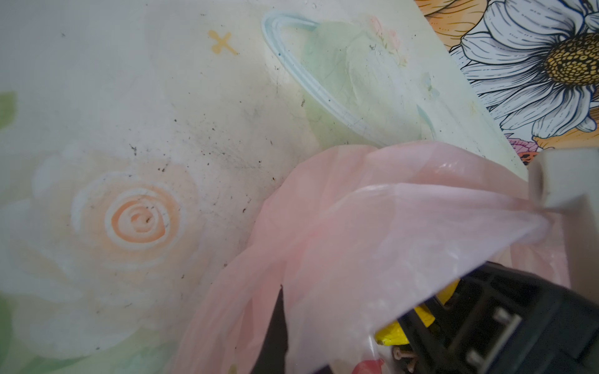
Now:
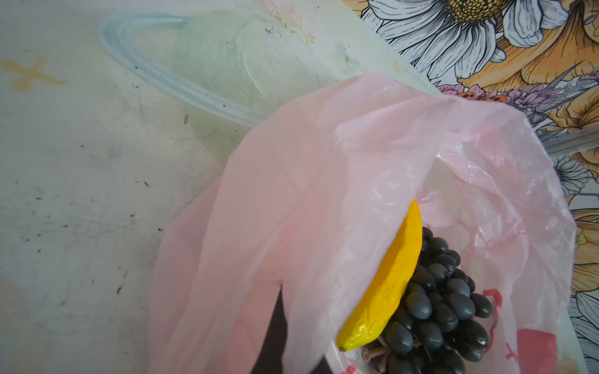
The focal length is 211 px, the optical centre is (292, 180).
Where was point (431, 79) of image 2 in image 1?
[504, 129]
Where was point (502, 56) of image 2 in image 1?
[591, 126]
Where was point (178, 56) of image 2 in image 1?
[306, 52]
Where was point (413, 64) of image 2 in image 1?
[489, 109]
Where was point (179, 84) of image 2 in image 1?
[303, 74]
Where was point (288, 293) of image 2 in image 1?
moved
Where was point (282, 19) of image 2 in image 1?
[384, 40]
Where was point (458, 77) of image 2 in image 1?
[534, 134]
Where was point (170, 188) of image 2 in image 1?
[284, 151]
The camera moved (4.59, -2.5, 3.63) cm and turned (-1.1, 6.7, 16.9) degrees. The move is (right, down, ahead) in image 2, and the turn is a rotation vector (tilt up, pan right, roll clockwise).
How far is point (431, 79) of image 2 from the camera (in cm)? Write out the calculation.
Same point in image 1: (504, 129)
Lens distortion: small, but non-square pixels can throw off triangulation
Depth by eye: about 49.9 cm
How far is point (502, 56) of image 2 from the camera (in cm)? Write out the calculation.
Same point in image 1: (591, 126)
Lens distortion: small, but non-square pixels can throw off triangulation
Depth by eye: about 43.9 cm
